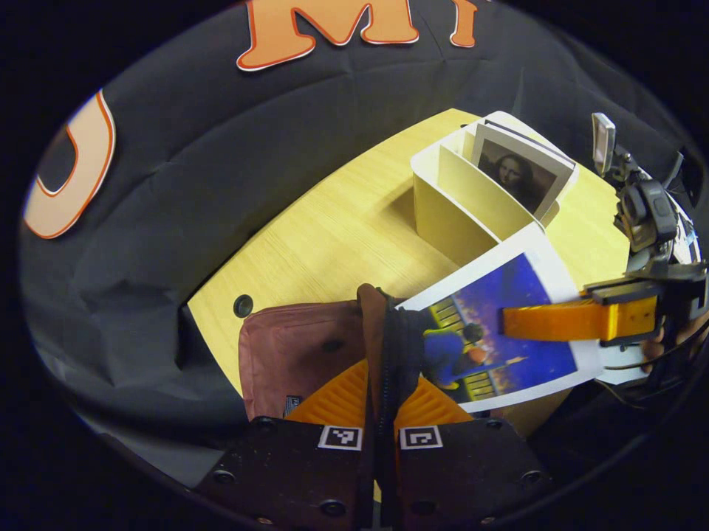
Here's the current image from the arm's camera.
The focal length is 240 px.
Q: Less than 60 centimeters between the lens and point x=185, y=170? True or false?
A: True.
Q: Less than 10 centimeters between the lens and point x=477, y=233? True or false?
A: False.
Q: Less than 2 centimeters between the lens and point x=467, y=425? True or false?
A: False.
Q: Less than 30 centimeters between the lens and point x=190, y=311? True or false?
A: False.
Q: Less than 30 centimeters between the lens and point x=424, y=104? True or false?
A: False.
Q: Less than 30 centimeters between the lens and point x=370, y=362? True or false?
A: True.
